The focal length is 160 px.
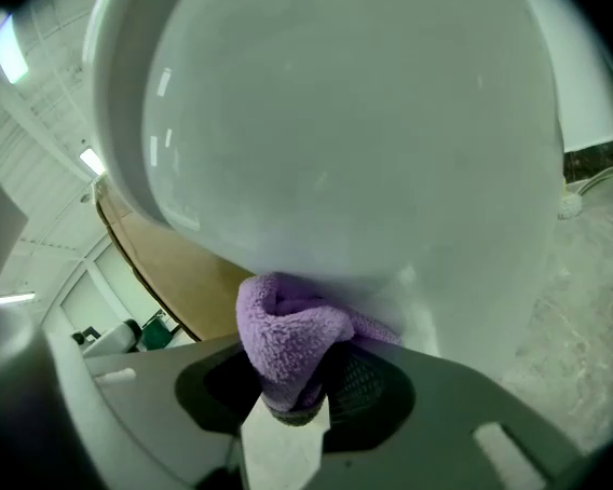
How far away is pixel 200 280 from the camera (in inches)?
9.71

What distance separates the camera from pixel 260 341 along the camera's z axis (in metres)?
0.059

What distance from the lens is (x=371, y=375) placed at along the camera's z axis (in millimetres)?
55

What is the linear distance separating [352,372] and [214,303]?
0.868 feet

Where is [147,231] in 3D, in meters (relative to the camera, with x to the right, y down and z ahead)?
(-0.277, -0.026, 0.211)

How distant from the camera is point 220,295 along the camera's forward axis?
25.9 centimetres

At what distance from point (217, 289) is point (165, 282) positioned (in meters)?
0.093

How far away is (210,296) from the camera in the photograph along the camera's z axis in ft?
0.822

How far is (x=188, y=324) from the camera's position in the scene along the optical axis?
223 mm

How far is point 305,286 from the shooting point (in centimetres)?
9.6

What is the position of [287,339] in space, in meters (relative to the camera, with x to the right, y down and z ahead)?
(-0.007, 0.039, 0.061)

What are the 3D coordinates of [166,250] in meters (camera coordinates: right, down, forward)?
(-0.241, 0.009, 0.226)

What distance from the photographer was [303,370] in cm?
6.5

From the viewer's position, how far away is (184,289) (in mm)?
231
